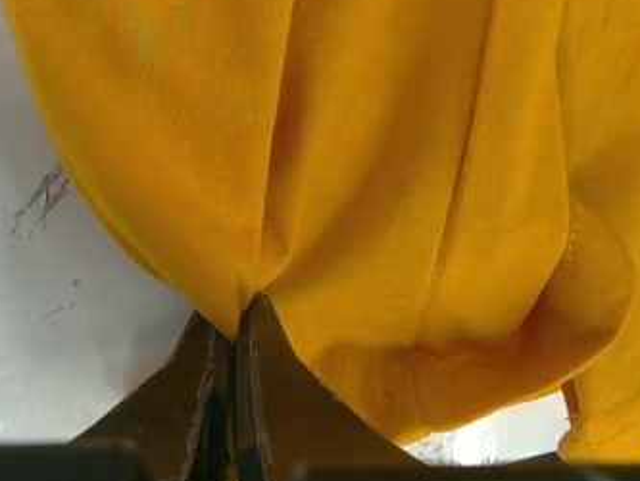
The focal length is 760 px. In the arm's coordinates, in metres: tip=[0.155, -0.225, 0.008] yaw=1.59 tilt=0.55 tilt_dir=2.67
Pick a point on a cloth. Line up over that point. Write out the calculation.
Cloth: at (385, 45)
Going straight down, the gripper lands at: (232, 312)
Error right in the picture ~ 0.025 m
Error up in the picture ~ 0.053 m
Picture right, in the arm's axes = (cos(yaw), sin(yaw)) = (cos(1.59), sin(1.59)) = (-0.019, 1.000)
Picture up, in the arm's axes = (-sin(yaw), cos(yaw)) = (-1.000, -0.019)
Move = error right * picture right + error up * picture up = 0.025 * (-0.019, 1.000) + 0.053 * (-1.000, -0.019) = (-0.053, 0.024) m
New position = tip + move = (0.155, -0.225) + (-0.053, 0.024) = (0.102, -0.201) m
Distance to move = sqrt((-0.053)**2 + 0.024**2) = 0.058 m
Lined up before moving (within 0.02 m)? 0.058 >= 0.02, so no
